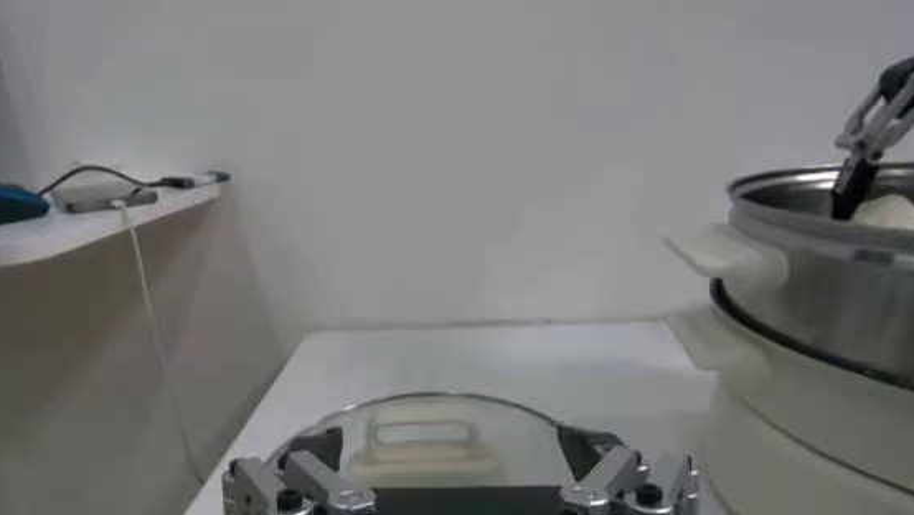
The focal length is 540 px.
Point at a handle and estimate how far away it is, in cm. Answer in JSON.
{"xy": [721, 251], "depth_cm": 31.7}
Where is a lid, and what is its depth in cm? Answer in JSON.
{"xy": [424, 439], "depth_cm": 42.8}
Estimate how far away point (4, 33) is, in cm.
67.6
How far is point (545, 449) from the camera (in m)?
0.469
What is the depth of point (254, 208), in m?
0.722
